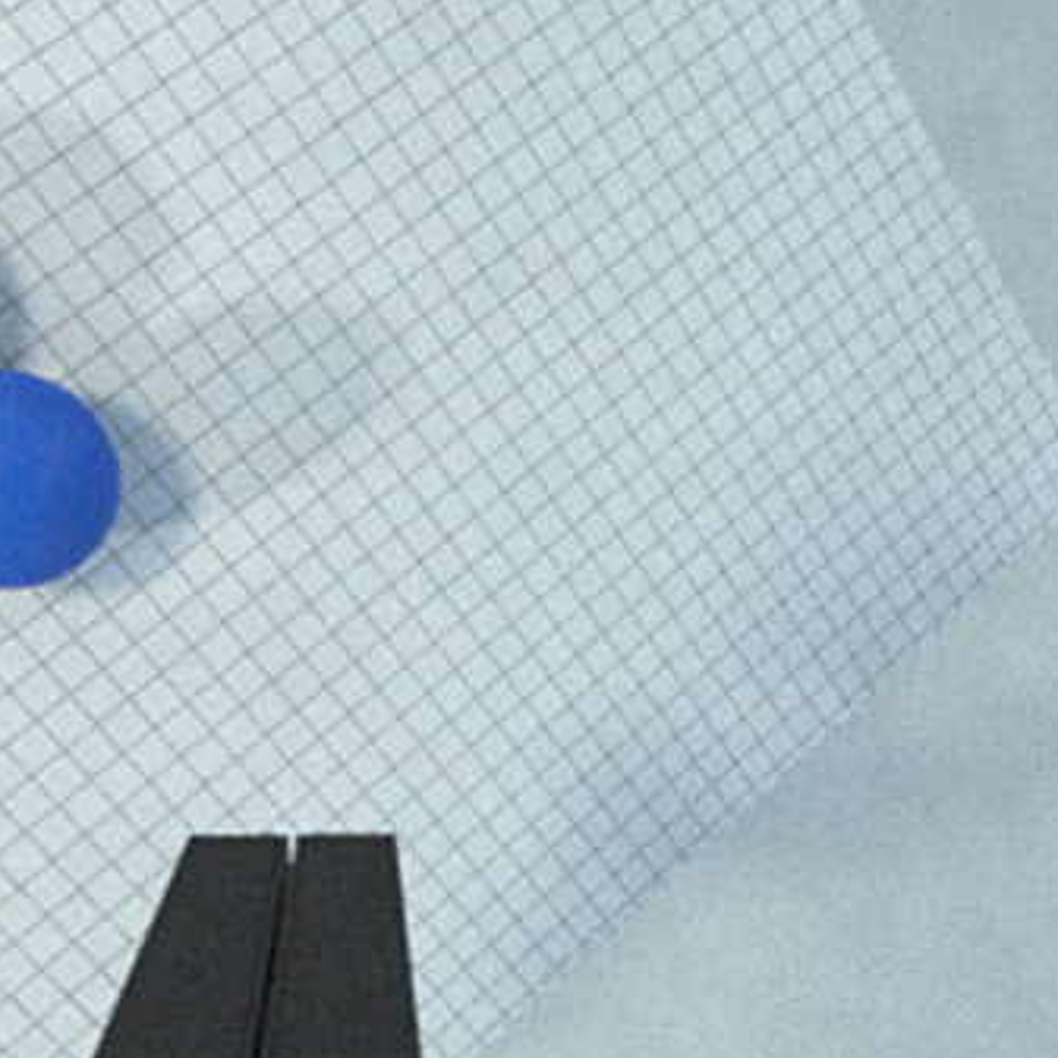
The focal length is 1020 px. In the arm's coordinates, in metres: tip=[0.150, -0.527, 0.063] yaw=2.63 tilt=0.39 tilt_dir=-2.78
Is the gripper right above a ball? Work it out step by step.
Ball: pixel (4, 480)
Going straight down, the gripper lands at: (199, 663)
Error right in the picture ≈ -0.035 m
Error up in the picture ≈ 0.042 m
Picture right, in the arm's axes = (cos(yaw), sin(yaw)) = (cos(2.63), sin(2.63)) = (-0.872, 0.490)
Picture up, in the arm's axes = (-sin(yaw), cos(yaw)) = (-0.490, -0.872)
Move = error right · picture right + error up · picture up = -0.035 · (-0.872, 0.490) + 0.042 · (-0.490, -0.872) = (0.010, -0.054) m
New position = tip + move = (0.150, -0.527) + (0.010, -0.054) = (0.160, -0.581) m
Length of the move = √(0.010² + (-0.054)²) = 0.055 m
Lined up (within 0.02 m)? 0.055 ≥ 0.02, so no
